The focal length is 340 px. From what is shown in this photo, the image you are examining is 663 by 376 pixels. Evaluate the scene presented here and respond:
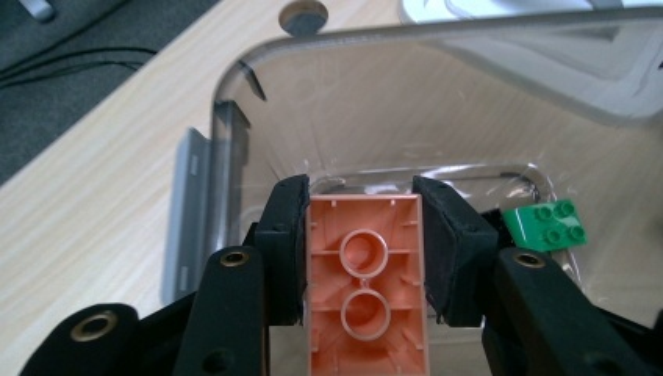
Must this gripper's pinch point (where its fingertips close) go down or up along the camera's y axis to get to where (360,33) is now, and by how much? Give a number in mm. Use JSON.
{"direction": "up", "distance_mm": 81}

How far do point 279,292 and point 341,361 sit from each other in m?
0.026

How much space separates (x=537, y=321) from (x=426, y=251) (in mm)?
37

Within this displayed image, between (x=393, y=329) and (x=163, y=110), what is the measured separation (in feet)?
0.984

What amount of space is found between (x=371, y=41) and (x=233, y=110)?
0.072 metres

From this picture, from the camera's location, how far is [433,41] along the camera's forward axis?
16.2 cm

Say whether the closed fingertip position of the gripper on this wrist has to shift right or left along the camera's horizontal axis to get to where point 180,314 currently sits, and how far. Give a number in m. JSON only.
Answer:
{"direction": "left", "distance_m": 0.040}

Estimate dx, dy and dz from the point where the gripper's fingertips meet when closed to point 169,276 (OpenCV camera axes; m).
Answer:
(-0.077, 0.029, 0.028)

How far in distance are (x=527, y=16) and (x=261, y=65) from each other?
127 millimetres

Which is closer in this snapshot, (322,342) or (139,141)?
(322,342)

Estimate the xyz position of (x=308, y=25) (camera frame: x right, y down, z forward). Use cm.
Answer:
(-2.3, -16.6, 34.5)

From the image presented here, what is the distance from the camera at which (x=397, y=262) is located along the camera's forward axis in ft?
0.298

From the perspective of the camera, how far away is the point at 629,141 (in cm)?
27.3

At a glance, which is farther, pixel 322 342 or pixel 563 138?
pixel 563 138

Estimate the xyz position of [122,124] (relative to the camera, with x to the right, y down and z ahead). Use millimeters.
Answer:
(-190, -58, 307)

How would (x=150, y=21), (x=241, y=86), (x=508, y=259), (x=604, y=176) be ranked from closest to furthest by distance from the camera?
(x=508, y=259)
(x=241, y=86)
(x=604, y=176)
(x=150, y=21)

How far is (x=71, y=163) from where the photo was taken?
295mm

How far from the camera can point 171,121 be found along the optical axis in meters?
0.305

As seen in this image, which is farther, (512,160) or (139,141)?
(139,141)

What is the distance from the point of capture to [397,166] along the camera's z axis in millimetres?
275

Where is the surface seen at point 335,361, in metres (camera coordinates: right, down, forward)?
(0.001, 0.044, 0.086)

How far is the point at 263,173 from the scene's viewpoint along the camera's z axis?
0.187m

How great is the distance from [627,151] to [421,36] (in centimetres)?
22.8

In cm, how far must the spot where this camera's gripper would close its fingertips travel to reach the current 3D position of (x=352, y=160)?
16.8

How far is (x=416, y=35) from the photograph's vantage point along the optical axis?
0.524 ft

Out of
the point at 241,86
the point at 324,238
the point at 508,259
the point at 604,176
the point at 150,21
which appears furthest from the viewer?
the point at 150,21

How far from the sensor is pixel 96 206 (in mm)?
279
